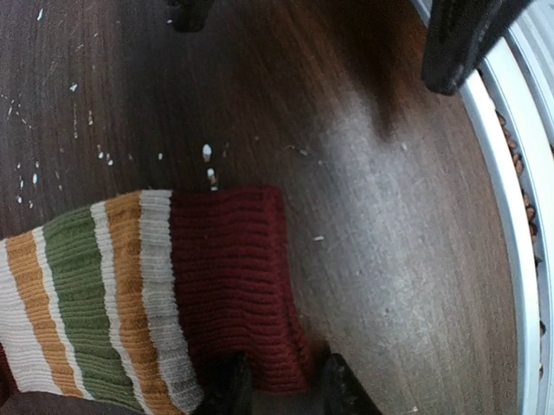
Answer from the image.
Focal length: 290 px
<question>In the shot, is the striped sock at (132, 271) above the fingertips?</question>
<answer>Yes.</answer>
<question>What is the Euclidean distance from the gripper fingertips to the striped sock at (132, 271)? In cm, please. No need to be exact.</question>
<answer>6 centimeters in a straight line.</answer>
